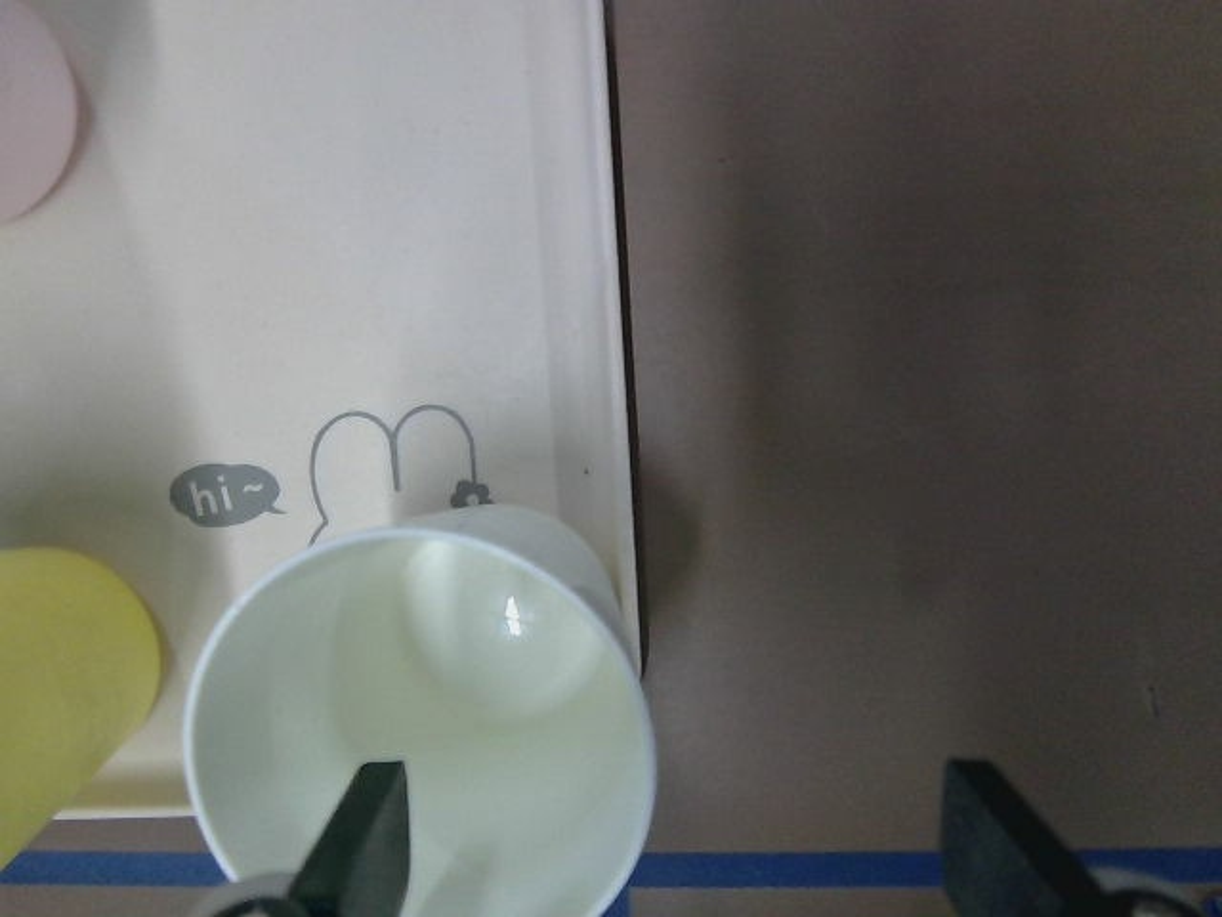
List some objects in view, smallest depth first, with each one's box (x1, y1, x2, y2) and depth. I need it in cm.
- yellow cup: [0, 548, 160, 867], 19.4 cm
- white tray: [0, 0, 638, 816], 21.7 cm
- white cup: [185, 504, 655, 917], 22.8 cm

